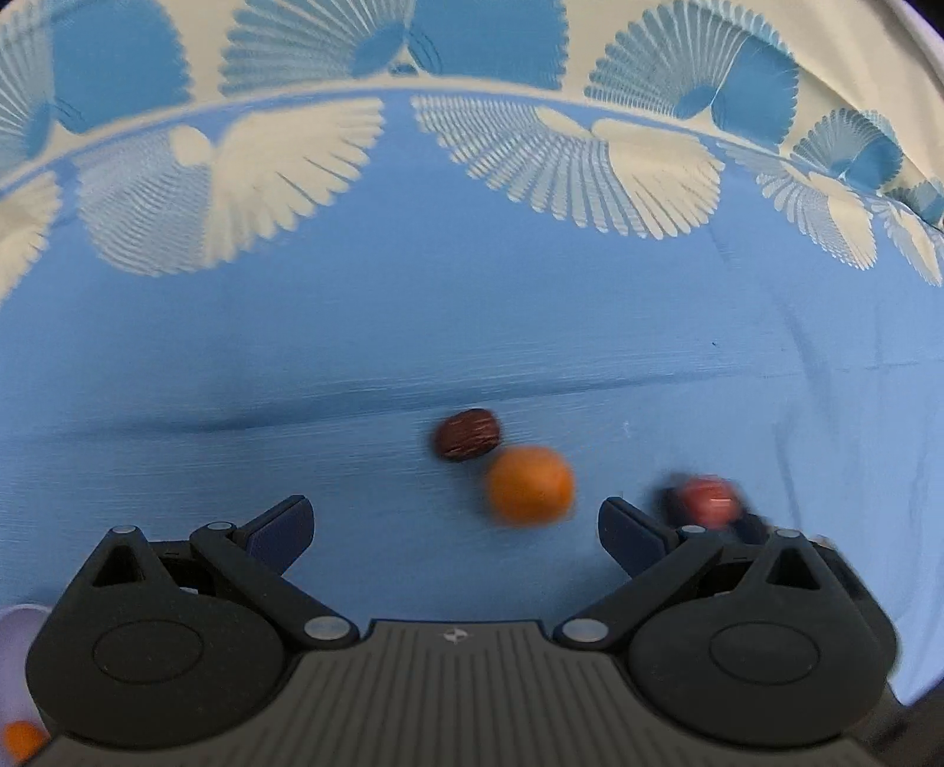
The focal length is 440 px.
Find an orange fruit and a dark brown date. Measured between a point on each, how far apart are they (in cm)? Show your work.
Orange fruit: pixel (530, 485), depth ≈ 17.7 cm
Dark brown date: pixel (468, 434), depth ≈ 19.7 cm
Difference in the image plane ≈ 3.2 cm
Depth difference = 19.7 - 17.7 = 2.0 cm
Distance = √(difference in the image plane² + depth difference²) = √(3.2² + 2.0²) = 3.8 cm
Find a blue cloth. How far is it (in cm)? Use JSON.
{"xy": [413, 331], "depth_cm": 22.8}
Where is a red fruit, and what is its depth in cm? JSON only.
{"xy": [708, 500], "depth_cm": 18.5}
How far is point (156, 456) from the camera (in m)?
0.190
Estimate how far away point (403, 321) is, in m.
0.229
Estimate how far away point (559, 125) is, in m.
0.302
